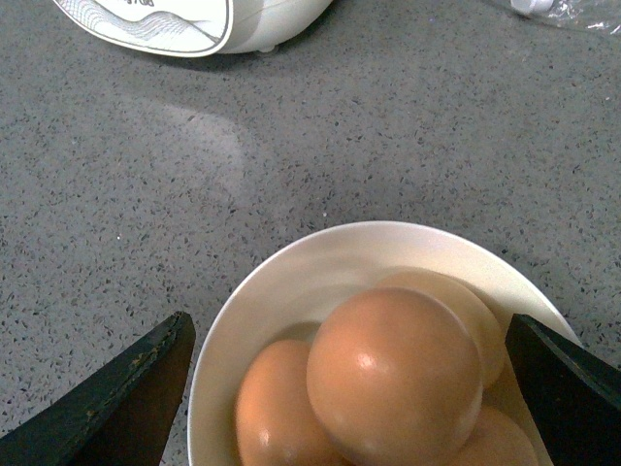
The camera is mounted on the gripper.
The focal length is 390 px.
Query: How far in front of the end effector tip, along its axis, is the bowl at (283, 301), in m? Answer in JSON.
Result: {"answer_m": 0.037}
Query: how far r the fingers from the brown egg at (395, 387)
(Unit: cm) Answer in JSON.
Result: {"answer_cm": 2.5}
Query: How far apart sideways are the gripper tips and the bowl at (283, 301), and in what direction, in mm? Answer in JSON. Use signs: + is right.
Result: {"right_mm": -18}
